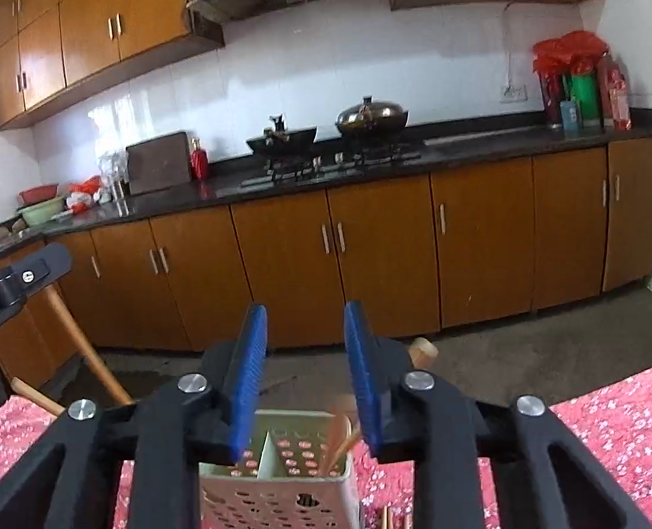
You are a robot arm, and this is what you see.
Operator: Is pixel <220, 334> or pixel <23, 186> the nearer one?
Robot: Pixel <220, 334>
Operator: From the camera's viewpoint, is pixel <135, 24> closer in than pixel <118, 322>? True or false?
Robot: True
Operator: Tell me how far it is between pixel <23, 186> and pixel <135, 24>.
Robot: Approx. 1.49 metres
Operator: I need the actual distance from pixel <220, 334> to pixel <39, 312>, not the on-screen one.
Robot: Approx. 1.00 metres
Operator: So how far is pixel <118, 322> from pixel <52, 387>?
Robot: Approx. 0.54 metres
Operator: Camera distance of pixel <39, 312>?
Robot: Approx. 1.49 metres
